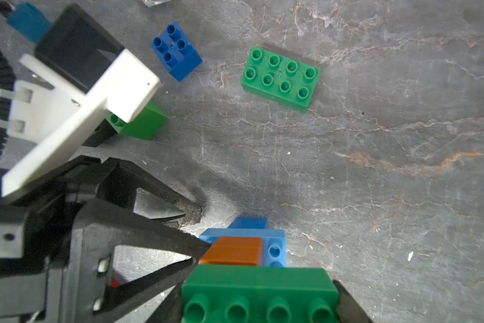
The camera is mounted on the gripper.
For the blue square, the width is 3 cm.
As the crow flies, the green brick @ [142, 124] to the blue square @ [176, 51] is 7 cm.
